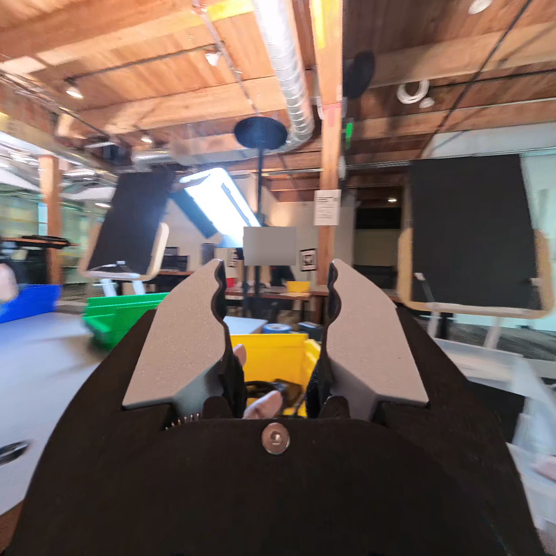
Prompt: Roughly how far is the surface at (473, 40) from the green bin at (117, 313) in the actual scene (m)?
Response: 4.05

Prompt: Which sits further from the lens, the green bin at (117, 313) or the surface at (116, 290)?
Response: surface at (116, 290)

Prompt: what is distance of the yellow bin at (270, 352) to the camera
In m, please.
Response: 0.47

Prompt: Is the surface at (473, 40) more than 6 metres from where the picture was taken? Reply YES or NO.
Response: NO

